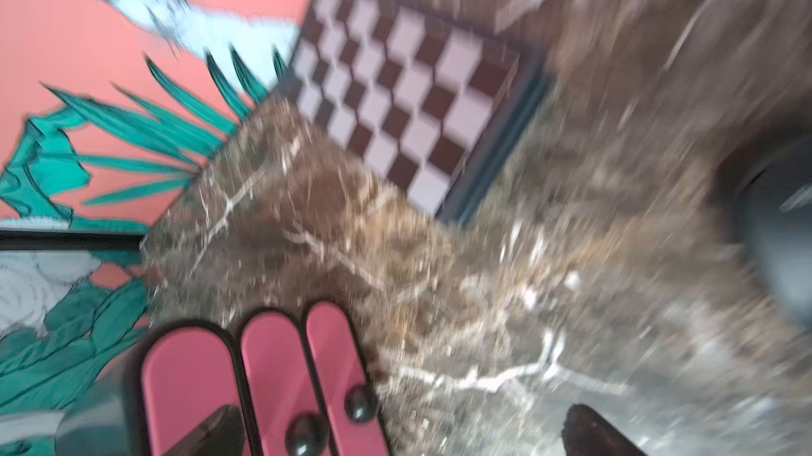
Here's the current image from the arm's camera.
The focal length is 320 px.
side shift to align with the black knob at <307, 432> (cm) ... left by 6
up/down move to align with the black knob at <307, 432> (tool frame) (cm) ... down by 12
the black knob at <307, 432> depth along approach from the gripper tips (cm) ... 7
